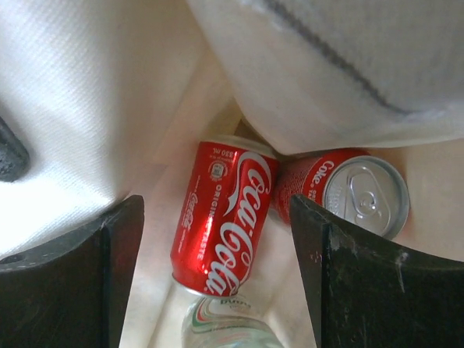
[INFO] the can located at (234, 172) lateral position vs fingertips (centimetres): right: 1.1
[INFO] the can located at (234, 172) offset from the fingertips along pointing direction (centimetres): 4.7
[INFO] Euclidean distance to the beverage located at (215, 324) from fingertips (centimetres): 9.5
